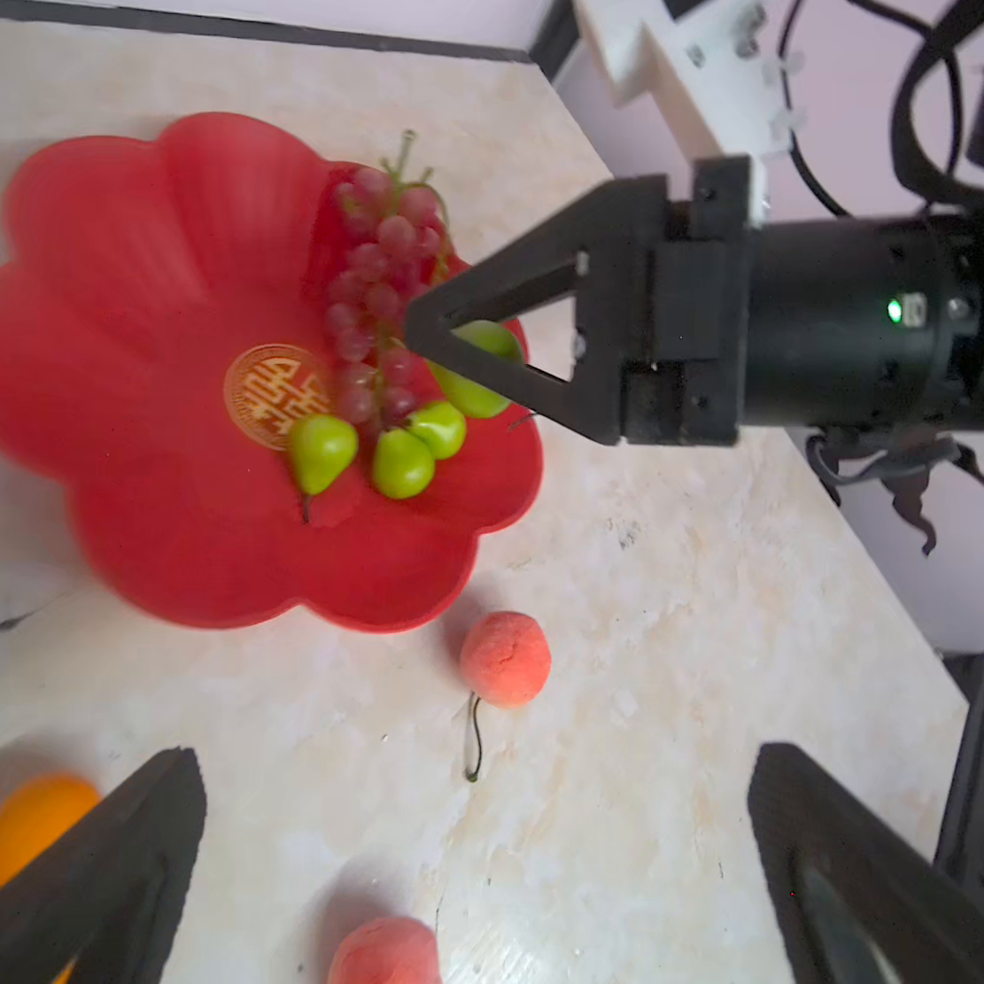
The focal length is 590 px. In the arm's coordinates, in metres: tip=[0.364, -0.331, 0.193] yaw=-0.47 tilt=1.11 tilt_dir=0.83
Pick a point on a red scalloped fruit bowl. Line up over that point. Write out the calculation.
Red scalloped fruit bowl: pixel (141, 357)
Going straight down, the gripper lands at: (241, 828)
Offset right in the picture ≈ -0.082 m
Offset up in the picture ≈ 0.174 m
Picture right, in the arm's axes = (cos(yaw), sin(yaw)) = (cos(-0.47), sin(-0.47)) = (0.892, -0.453)
Picture up, in the arm's axes = (-sin(yaw), cos(yaw)) = (0.453, 0.892)
Move = offset right · picture right + offset up · picture up = -0.082 · (0.892, -0.453) + 0.174 · (0.453, 0.892) = (0.006, 0.192) m
Goal = tip + move = (0.364, -0.331) + (0.006, 0.192) = (0.370, -0.139) m
Length of the move = √(0.006² + 0.192²) = 0.192 m
Lined up before moving (within 0.02 m)? 0.192 ≥ 0.02, so no
